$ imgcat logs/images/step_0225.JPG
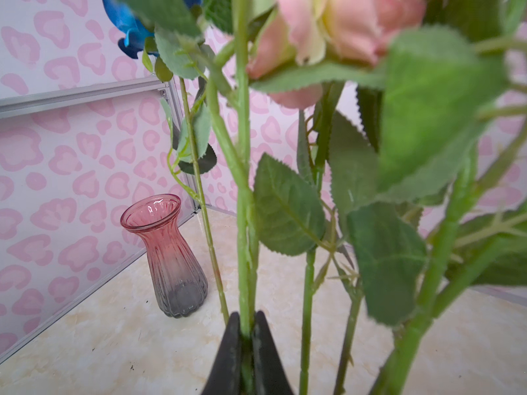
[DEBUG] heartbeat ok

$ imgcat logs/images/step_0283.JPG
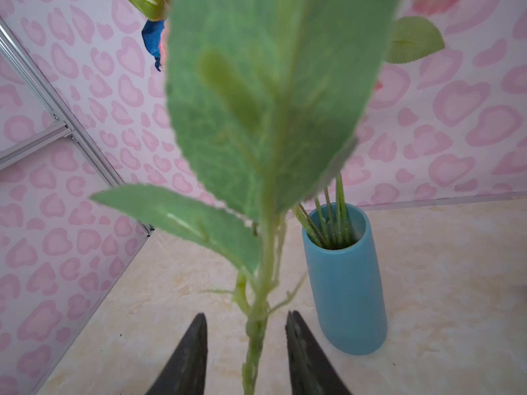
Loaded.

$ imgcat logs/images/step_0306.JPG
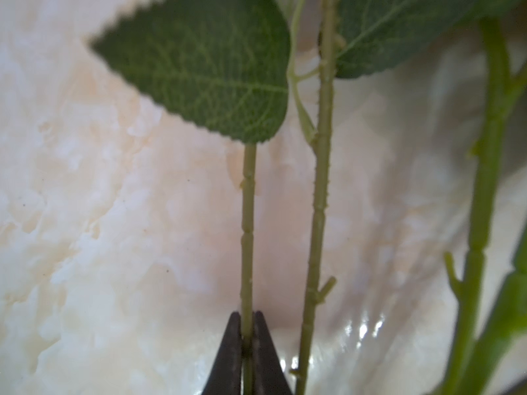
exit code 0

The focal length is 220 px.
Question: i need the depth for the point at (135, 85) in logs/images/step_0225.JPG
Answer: 55.2 cm.

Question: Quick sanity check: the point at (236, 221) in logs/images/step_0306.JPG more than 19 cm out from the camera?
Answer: no

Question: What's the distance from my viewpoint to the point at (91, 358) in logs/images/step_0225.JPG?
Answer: Approximately 37.1 cm.

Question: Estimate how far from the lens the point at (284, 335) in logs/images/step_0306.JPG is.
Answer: Roughly 10.0 cm from the viewpoint.

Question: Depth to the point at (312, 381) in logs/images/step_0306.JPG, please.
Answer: Its depth is about 10.0 cm.

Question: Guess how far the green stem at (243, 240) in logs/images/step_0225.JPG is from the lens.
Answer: 8.0 cm or so.

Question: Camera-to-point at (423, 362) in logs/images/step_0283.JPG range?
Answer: The camera is 31.6 cm from the point at (423, 362) in logs/images/step_0283.JPG.

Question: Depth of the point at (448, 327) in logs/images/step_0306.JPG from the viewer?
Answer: Around 9.6 cm.

